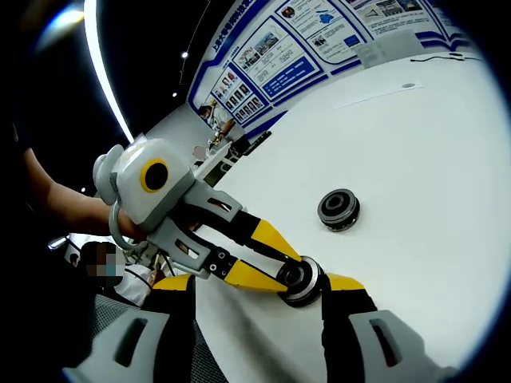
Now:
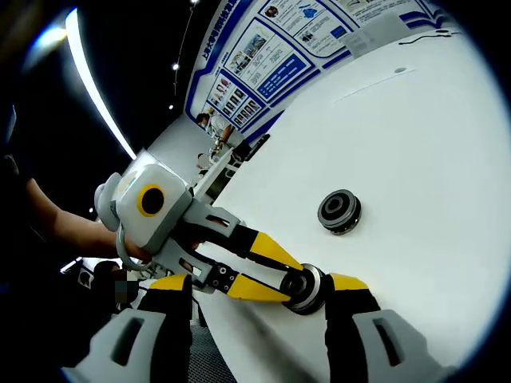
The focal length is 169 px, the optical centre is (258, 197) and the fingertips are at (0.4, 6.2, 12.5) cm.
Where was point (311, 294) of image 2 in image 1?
[308, 286]
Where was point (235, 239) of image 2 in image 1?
[235, 225]
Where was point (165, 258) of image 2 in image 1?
[161, 238]
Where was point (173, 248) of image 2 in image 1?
[170, 228]
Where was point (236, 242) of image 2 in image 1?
[237, 228]
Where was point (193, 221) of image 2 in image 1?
[194, 202]
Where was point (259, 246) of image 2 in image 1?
[260, 234]
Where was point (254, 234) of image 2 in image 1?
[256, 221]
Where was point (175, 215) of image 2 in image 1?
[176, 194]
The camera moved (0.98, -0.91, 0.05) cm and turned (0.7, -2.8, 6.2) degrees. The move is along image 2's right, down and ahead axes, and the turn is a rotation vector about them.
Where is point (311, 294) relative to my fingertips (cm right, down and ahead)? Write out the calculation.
Same point in image 1: (308, 286)
Lens distortion: significant, but it mostly cancels in the depth
Corrected for the turn = (308, 286) rotated by (-0.7, 2.8, -6.2) degrees = (327, 284)
Disparity in x = 327 - 311 = 16 px
Pixels from centre = 327 - 258 = 69 px
Depth = (focal length * move right - pixels from centre * move ahead) / disparity = (169 * 0.98 - 69 * 0.05) / 16 = (165.62 - 3.45) / 16 = 162.17 / 16 = 10.1 cm
Right of the camera ≈ 3.8 cm
Down from the camera ≈ 6.8 cm
Offset = (right, down, depth) - fingertips = (3.8, 6.8, 10.1) - (0.4, 6.2, 12.5) = (3.4, 0.6, -2.4) cm
Between the fingers? maybe
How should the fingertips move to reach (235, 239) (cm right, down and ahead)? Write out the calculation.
Same point in image 1: (235, 225)
Lens distortion: small
Corrected for the turn = (235, 225) rotated by (-0.7, 2.8, -6.2) degrees = (247, 229)
Disparity in x = 247 - 235 = 12 px
Pixels from centre = 247 - 258 = -11 px
Depth = (focal length * move right - pixels from centre * move ahead) / disparity = (169 * 0.98 - (-11) * 0.05) / 12 = (165.62 - (-0.55)) / 12 = 166.17 / 12 = 13.8 cm
Right of the camera ≈ -2.0 cm
Down from the camera ≈ 3.6 cm
Offset = (right, down, depth) - fingertips = (-2.0, 3.6, 13.8) - (0.4, 6.2, 12.5) = (-2.4, -2.6, 1.3) cm
Between the fingers? no
